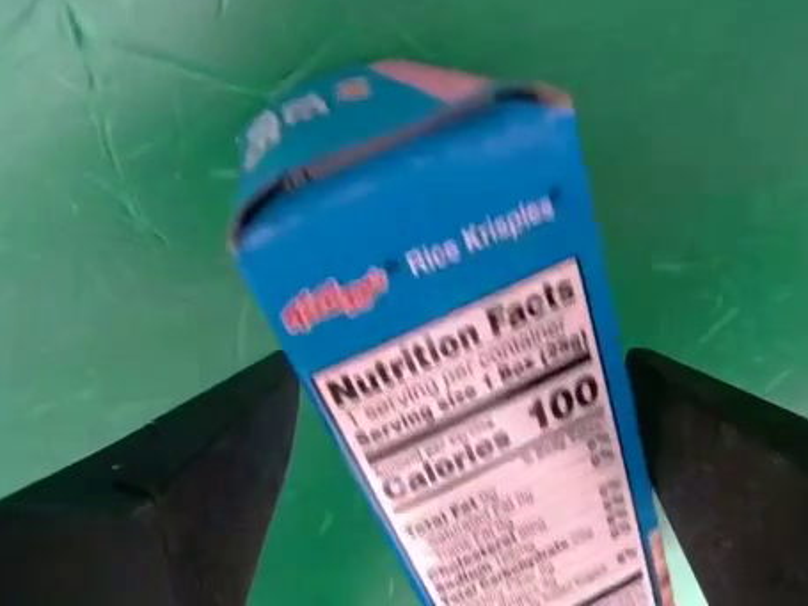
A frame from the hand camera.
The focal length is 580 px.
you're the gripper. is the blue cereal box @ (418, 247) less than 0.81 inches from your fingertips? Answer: Nope
